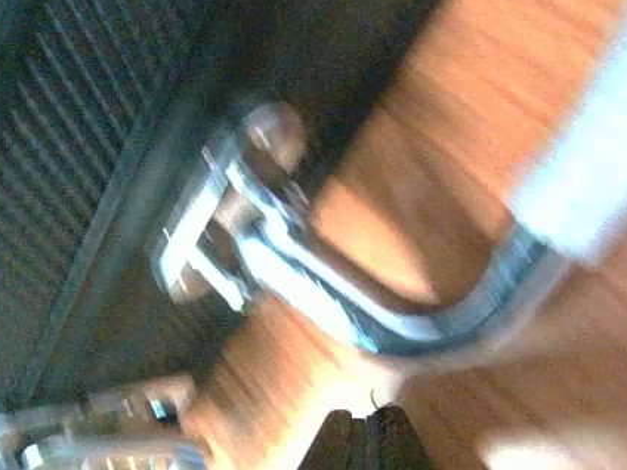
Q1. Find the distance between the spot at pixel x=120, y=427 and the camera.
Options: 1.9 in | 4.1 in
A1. 4.1 in

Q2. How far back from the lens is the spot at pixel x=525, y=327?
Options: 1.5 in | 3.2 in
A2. 3.2 in

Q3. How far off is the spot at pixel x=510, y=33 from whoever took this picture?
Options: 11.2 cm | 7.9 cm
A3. 7.9 cm

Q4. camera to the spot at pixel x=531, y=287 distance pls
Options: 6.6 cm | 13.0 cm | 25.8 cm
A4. 6.6 cm

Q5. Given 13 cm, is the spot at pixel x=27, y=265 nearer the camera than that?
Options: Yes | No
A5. Yes

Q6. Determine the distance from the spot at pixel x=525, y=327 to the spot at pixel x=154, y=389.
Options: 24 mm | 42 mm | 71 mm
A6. 71 mm

